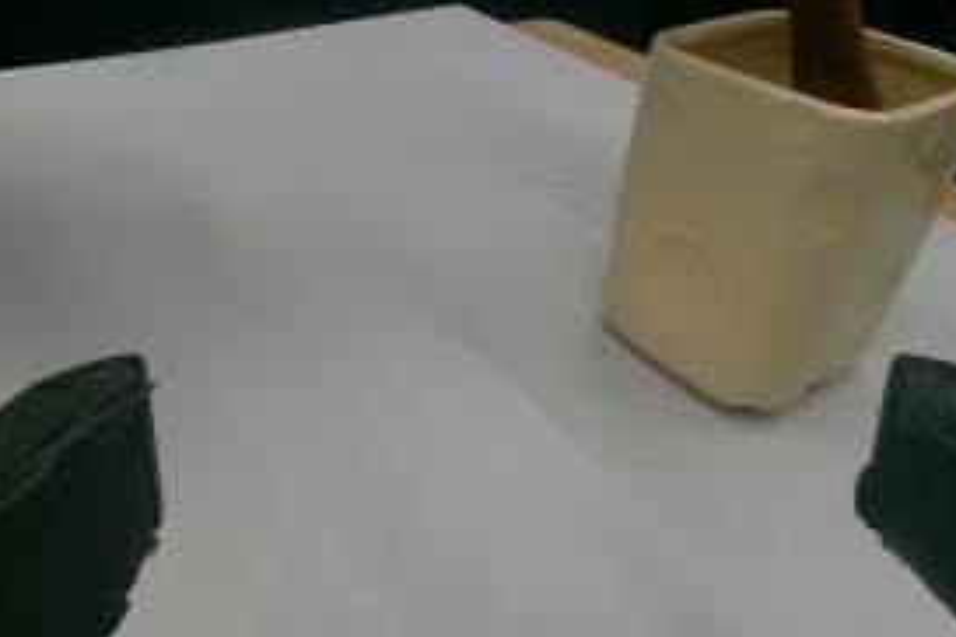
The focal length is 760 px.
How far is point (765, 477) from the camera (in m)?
0.24
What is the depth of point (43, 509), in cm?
6.7
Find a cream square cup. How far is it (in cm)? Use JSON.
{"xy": [786, 187], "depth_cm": 20.7}
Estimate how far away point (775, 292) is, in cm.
22.5
